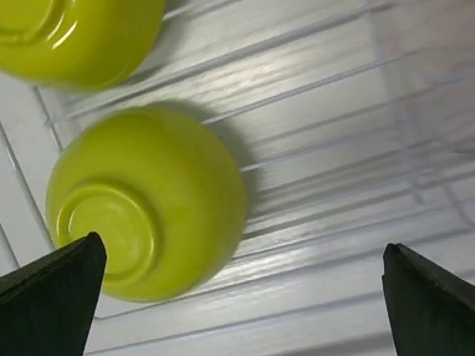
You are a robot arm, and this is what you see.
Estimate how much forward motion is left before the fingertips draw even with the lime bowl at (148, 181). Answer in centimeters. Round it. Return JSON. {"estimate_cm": 7}
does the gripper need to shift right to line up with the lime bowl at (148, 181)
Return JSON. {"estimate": false}
